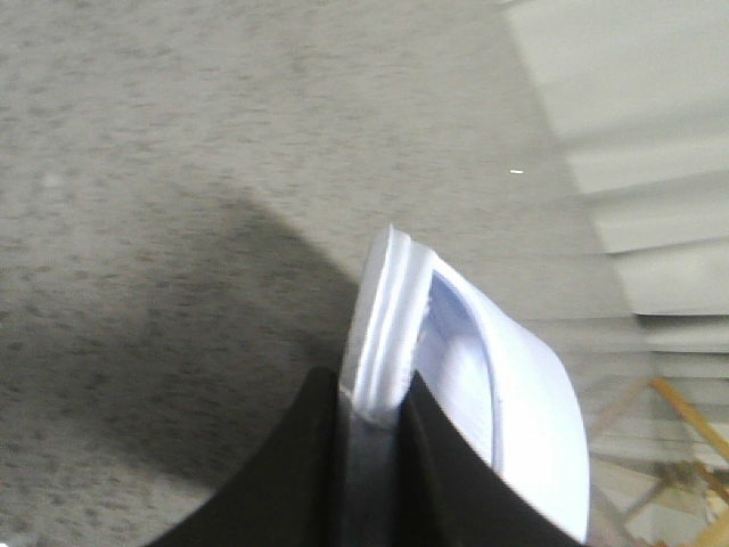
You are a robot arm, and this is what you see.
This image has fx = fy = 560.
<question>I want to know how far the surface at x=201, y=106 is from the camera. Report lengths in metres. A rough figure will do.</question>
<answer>It's roughly 0.20 m from the lens.</answer>
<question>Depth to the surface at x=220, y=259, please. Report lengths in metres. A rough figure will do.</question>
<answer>It's about 0.20 m away.</answer>
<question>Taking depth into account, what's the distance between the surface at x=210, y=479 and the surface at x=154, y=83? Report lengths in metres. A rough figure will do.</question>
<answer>It comes to 0.13 m.</answer>
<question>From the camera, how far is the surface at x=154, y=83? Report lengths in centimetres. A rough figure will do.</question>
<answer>Somewhere near 18 cm.</answer>
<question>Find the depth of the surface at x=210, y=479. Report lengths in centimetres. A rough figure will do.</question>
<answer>About 19 cm.</answer>
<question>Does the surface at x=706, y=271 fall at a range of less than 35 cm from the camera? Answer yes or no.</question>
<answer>no</answer>
